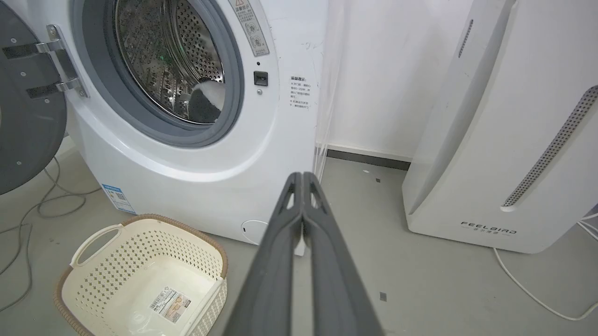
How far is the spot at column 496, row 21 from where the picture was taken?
38.0 cm
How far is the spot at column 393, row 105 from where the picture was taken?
81.7 cm
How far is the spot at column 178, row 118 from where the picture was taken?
56.9 cm
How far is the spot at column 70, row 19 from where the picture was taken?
38.3 cm
